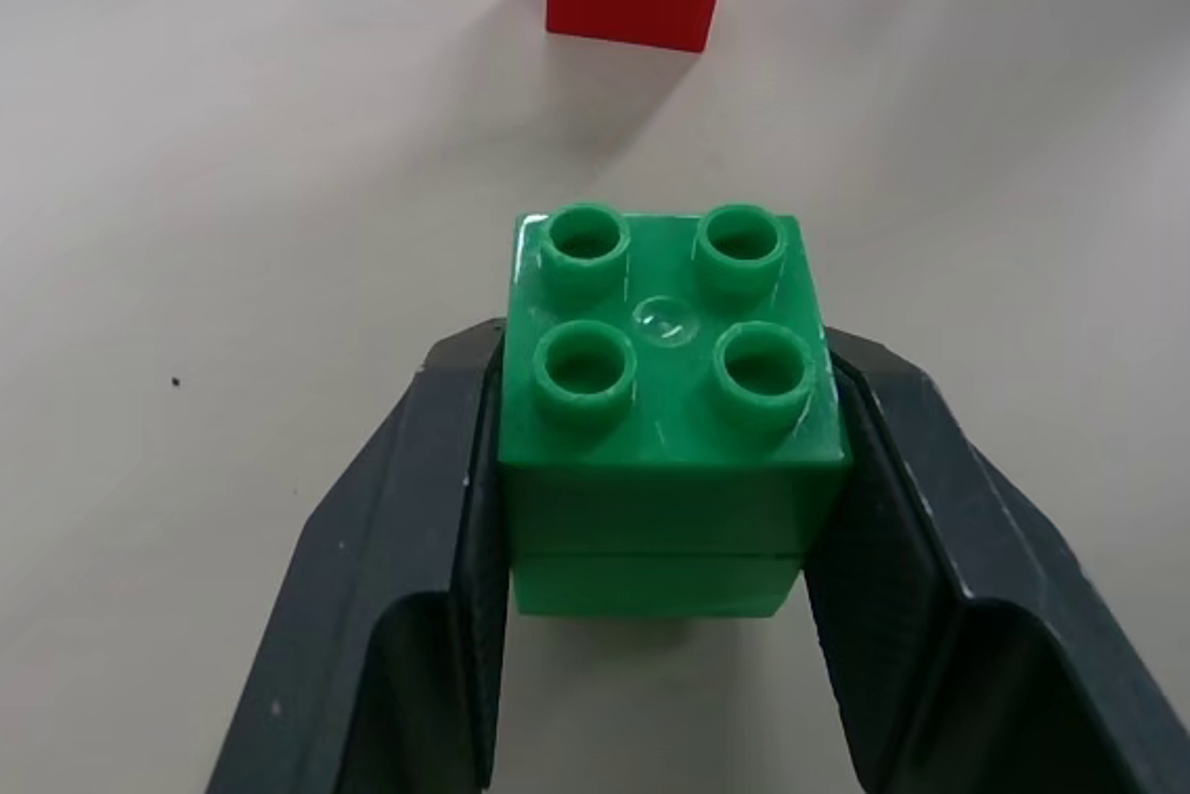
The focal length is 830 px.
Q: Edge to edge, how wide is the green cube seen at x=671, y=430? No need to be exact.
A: 1 inch.
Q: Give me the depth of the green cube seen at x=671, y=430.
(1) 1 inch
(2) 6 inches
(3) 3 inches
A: 3
